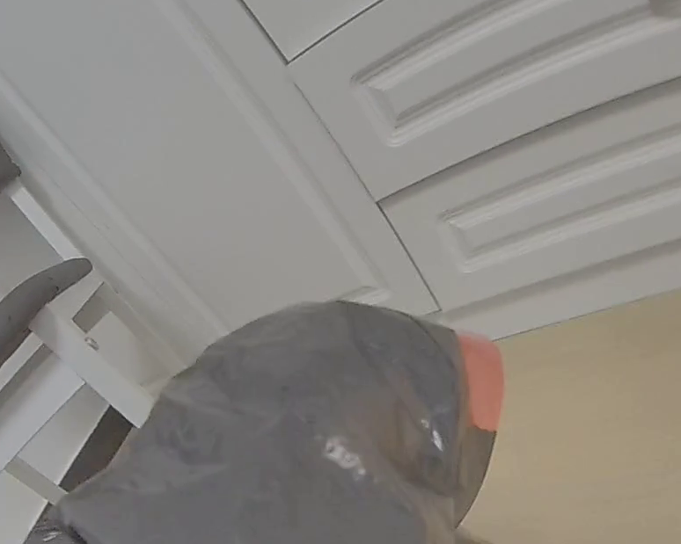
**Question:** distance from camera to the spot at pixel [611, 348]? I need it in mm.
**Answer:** 507 millimetres

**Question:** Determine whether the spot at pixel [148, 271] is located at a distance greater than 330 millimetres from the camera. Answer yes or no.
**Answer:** yes

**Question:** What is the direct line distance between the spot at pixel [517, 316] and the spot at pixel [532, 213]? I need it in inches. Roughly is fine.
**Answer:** 6 inches

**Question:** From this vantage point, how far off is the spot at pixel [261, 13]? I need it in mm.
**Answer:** 469 millimetres

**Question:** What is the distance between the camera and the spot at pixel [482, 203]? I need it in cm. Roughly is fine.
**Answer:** 53 centimetres

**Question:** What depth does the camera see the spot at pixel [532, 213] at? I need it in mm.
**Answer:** 517 millimetres

